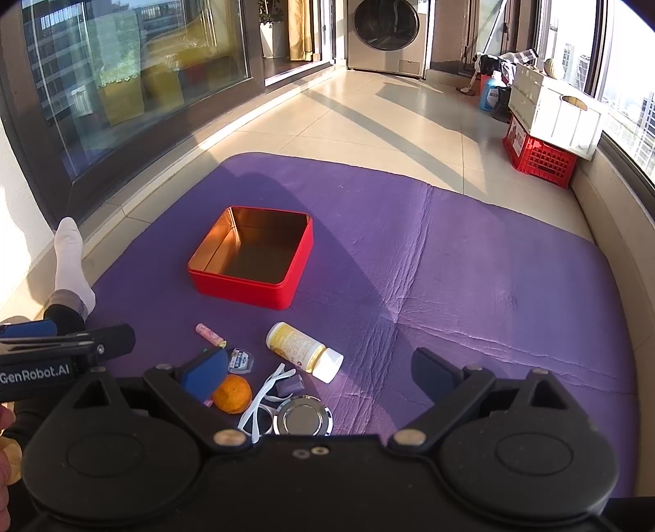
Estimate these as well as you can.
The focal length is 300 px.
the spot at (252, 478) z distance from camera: 4.5 centimeters
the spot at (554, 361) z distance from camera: 41.2 centimeters
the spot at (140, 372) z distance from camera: 42.4 centimeters
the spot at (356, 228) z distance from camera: 63.7 centimeters
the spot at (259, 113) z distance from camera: 121.2 centimeters
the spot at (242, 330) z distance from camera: 48.1 centimeters
